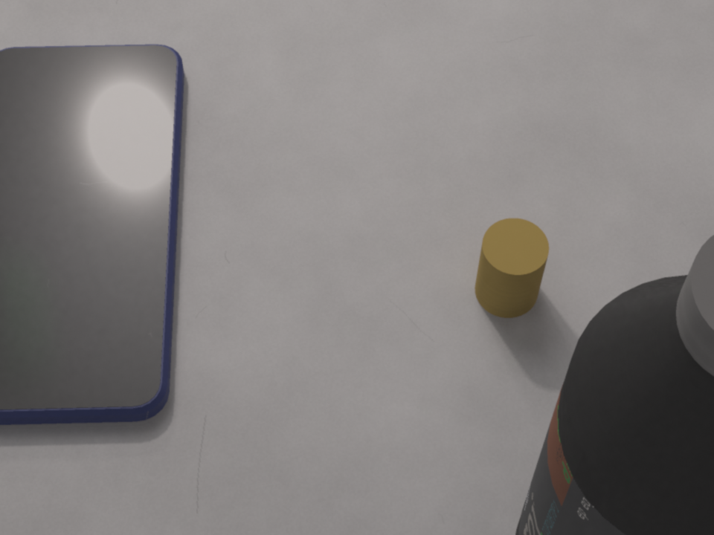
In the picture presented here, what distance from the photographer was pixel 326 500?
389 millimetres

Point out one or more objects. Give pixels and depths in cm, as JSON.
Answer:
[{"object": "cap", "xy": [511, 267], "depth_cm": 39.8}]

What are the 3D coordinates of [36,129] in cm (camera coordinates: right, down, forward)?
(-10.8, -4.6, 44.7)

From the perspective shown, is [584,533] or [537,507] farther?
[537,507]

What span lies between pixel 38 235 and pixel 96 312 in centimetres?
3.5

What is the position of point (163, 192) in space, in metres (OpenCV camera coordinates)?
(-0.063, -0.024, 0.434)

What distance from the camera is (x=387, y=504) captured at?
388 millimetres

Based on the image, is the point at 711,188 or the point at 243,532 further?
the point at 711,188

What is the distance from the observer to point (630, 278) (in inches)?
16.85

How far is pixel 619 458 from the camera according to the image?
273mm

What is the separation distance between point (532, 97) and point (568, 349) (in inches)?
3.91

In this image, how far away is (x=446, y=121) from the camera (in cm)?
46.0

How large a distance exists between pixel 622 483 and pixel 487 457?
12.4 cm

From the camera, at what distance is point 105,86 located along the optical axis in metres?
0.456

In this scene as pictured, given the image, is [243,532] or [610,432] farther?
[243,532]

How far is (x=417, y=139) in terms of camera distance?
1.496 feet

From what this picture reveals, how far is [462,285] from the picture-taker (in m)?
0.426

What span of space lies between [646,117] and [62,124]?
0.658 feet
